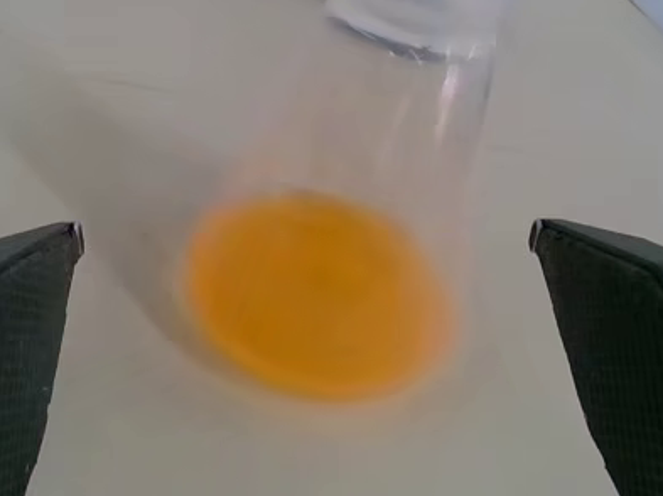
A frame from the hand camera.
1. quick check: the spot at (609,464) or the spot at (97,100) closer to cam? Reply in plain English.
The nearer to the camera, of the spot at (609,464) and the spot at (97,100), is the spot at (609,464).
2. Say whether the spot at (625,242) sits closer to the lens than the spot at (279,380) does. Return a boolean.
True
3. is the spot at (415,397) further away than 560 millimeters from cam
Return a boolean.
False
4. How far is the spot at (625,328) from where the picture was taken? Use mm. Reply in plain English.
By my estimate, the spot at (625,328) is 81 millimeters from the camera.
